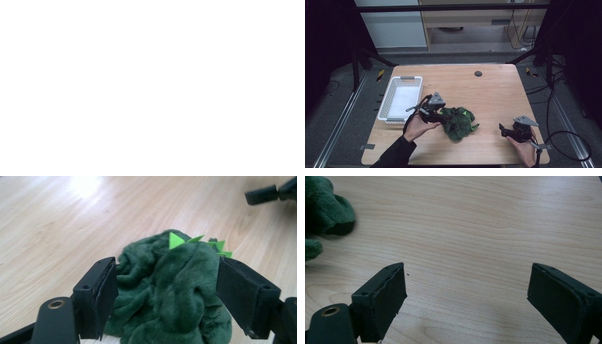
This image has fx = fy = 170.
estimated depth of the green plush toy seen at 171,295 = 156mm
estimated depth of pixel 19,241 = 284mm
estimated depth of pixel 249,206 = 311mm
estimated depth of pixel 283,209 = 307mm
estimated depth of pixel 265,311 = 69mm
estimated depth of pixel 116,242 = 280mm
pixel 94,189 distance from lens = 338mm
